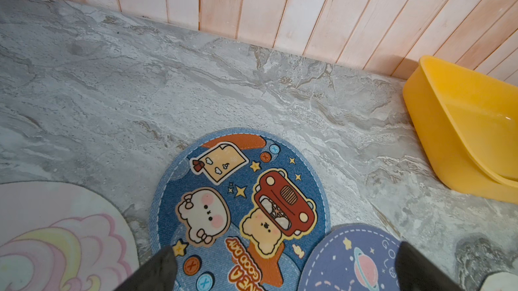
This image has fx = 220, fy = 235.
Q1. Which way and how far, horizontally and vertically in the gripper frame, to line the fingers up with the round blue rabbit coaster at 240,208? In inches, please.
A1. 1.9 inches to the left / 3.3 inches down

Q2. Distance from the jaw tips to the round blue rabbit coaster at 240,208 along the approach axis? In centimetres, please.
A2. about 10.4 centimetres

